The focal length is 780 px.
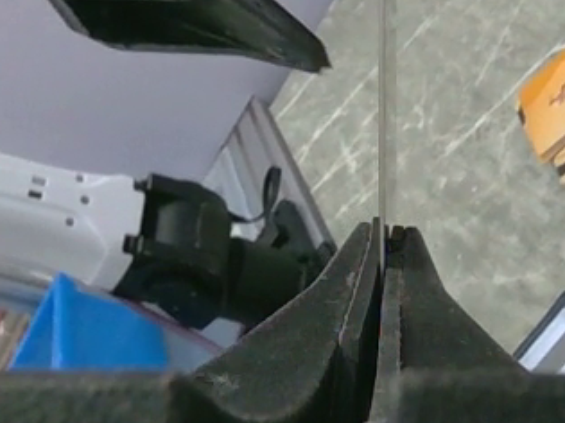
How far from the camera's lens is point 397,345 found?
8.7 cm

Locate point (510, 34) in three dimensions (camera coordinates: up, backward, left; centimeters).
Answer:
(11.9, -50.0, -15.3)

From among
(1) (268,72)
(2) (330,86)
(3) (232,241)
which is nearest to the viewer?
(3) (232,241)

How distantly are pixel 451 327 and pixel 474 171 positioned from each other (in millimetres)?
414

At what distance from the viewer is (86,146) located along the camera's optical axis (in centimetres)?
84.9

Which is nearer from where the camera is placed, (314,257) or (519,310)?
(519,310)

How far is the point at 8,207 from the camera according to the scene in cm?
51.9

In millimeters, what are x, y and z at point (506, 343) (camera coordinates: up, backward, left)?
(-72, -420, -123)

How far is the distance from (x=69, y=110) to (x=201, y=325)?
34.3 centimetres

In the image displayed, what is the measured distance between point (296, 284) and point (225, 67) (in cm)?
32.4

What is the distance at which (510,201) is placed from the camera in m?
0.450

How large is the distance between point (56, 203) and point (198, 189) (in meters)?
0.094

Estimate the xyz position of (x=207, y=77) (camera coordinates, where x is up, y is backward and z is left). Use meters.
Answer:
(0.142, -0.838, 0.077)

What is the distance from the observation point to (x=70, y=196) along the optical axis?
53.4 cm

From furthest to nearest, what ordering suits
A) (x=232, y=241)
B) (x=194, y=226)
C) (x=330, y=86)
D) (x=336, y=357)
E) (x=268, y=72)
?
(x=268, y=72) → (x=330, y=86) → (x=232, y=241) → (x=194, y=226) → (x=336, y=357)

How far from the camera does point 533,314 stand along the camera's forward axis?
408 millimetres

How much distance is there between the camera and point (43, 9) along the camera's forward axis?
2.503 feet

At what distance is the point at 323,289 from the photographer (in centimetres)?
10.8

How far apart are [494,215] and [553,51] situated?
0.110 m

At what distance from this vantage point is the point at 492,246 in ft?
1.488

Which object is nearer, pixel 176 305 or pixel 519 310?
pixel 519 310

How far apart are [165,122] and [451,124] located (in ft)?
1.324

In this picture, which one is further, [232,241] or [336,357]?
[232,241]
